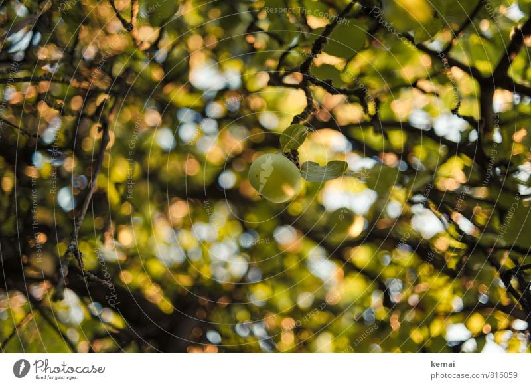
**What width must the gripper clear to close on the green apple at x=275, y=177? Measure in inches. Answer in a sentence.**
The green apple at x=275, y=177 has a width of 2.1 in.

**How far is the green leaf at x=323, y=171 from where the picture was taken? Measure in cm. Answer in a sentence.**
From where the picture was taken, the green leaf at x=323, y=171 is about 69.4 cm away.

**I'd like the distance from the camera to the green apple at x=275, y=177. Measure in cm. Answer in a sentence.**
Measured from the camera, the green apple at x=275, y=177 is 63.4 cm away.

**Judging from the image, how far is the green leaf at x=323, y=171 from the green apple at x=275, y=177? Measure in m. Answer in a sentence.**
Between the green leaf at x=323, y=171 and the green apple at x=275, y=177, the distance is 0.080 m.

